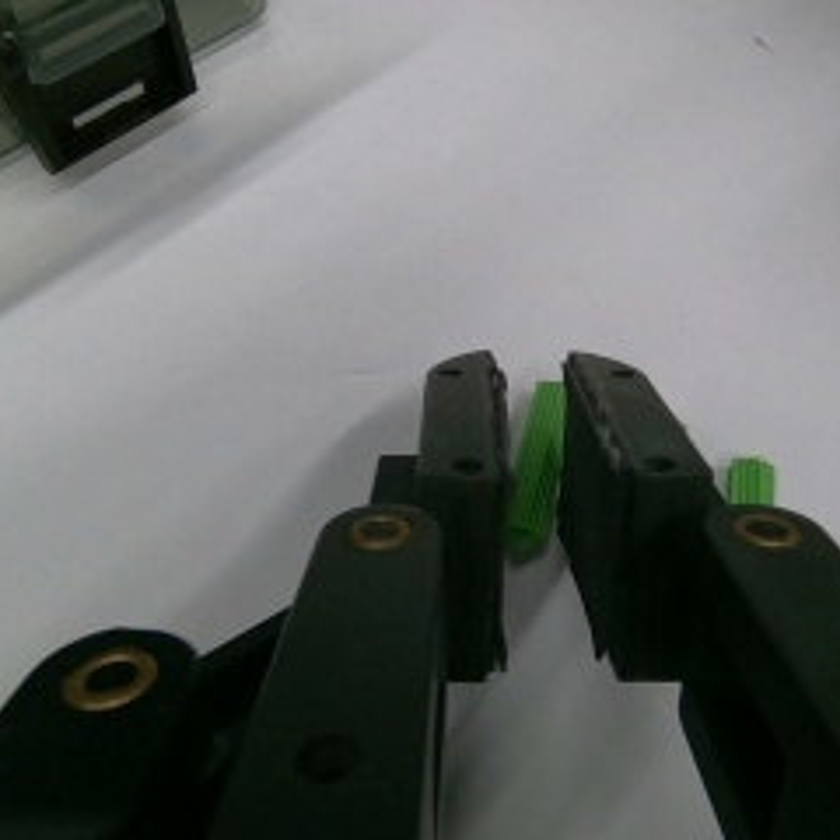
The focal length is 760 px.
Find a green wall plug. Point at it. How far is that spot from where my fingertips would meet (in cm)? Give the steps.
Where the fingertips would meet: at (513, 387), depth ≈ 10.8 cm
Green wall plug: at (533, 463), depth ≈ 10.3 cm
Ahead = object depth - fingertip depth = 10.3 - 10.8 = -0.5 cm
Right of the fingertips ≈ 0.3 cm
Down from the fingertips ≈ 1.1 cm
Total distance = √(ahead² + right² + down²) = √((-0.5)² + 0.3² + 1.1²) = 1.2 cm
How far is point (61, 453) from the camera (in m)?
0.104
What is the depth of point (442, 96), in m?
0.140
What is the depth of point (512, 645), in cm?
10.5
